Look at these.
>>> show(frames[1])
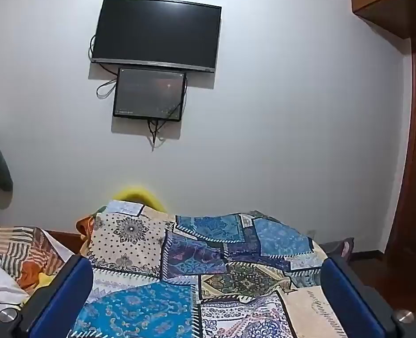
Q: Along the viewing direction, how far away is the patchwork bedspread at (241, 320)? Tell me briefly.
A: Estimated at 46 cm.
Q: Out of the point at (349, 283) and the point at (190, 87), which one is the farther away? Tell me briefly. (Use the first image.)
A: That would be the point at (190, 87).
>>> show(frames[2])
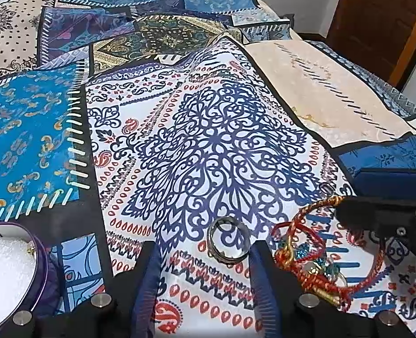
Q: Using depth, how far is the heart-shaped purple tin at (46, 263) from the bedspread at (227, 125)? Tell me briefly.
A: approx 13 cm
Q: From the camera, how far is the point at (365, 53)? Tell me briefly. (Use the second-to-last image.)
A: 178 cm, roughly.
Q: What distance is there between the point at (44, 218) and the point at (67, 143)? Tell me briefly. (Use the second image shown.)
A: Around 7 cm, point to point.
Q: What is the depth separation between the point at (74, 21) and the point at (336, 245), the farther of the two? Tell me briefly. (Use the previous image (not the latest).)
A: The point at (336, 245) sits 31 cm further back.
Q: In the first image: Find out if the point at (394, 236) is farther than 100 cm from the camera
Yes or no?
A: yes
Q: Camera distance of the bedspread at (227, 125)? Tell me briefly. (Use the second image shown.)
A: It's 17 cm away.
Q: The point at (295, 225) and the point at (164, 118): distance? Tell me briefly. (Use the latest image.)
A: The distance is about 13 cm.
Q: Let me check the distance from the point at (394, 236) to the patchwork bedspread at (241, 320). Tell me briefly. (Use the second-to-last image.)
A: Roughly 215 cm in a straight line.
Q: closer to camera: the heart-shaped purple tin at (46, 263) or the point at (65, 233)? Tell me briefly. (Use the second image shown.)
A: Going with the heart-shaped purple tin at (46, 263).
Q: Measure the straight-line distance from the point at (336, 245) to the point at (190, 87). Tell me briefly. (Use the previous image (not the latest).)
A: 145 cm
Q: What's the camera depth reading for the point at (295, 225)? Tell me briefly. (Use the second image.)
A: It's 13 cm away.
